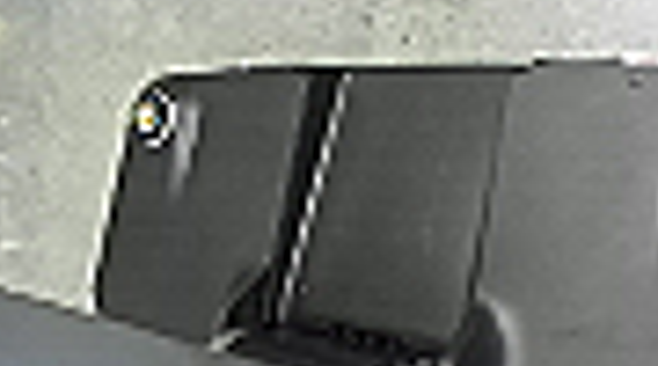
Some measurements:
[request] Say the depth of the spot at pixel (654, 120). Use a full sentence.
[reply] The spot at pixel (654, 120) is at a depth of 42.9 centimeters.
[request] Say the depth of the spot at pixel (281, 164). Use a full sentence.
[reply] The spot at pixel (281, 164) is at a depth of 60.4 centimeters.
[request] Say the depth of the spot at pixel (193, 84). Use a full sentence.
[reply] The spot at pixel (193, 84) is at a depth of 69.1 centimeters.
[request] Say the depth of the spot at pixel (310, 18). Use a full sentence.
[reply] The spot at pixel (310, 18) is at a depth of 93.7 centimeters.
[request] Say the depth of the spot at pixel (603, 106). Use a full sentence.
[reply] The spot at pixel (603, 106) is at a depth of 45.2 centimeters.
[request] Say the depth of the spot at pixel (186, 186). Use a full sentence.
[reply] The spot at pixel (186, 186) is at a depth of 66.3 centimeters.
